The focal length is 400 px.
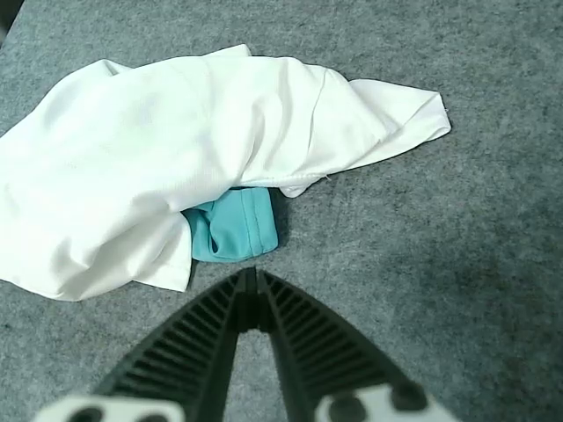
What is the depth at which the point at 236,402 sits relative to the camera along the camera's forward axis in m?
0.237

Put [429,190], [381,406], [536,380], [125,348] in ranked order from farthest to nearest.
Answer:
[125,348], [429,190], [536,380], [381,406]

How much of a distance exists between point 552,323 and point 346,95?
171 mm

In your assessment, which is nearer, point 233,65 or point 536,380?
point 536,380

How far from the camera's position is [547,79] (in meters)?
0.245

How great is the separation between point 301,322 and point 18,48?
42.9 cm

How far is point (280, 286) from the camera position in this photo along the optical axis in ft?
0.403

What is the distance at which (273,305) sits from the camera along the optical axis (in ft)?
0.366

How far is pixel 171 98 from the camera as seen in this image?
26.1cm

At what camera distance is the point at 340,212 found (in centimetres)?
25.5

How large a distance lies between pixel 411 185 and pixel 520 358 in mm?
110

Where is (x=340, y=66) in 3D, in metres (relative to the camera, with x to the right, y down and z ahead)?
(0.044, -0.105, 0.287)

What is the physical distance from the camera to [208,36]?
32.8 centimetres

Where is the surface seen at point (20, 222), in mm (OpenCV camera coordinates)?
(-152, 6, 234)

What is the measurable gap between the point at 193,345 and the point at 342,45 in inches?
10.19

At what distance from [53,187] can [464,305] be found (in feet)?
0.808

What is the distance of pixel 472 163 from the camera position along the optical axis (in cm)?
24.2

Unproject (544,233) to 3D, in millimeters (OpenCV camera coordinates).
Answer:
(146, 12, 220)

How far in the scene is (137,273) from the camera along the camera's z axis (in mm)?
257

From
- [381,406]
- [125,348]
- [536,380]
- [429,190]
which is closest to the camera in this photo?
[381,406]

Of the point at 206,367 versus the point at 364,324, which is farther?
the point at 364,324

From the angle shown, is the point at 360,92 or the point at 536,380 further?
the point at 360,92

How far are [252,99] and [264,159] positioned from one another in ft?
0.132
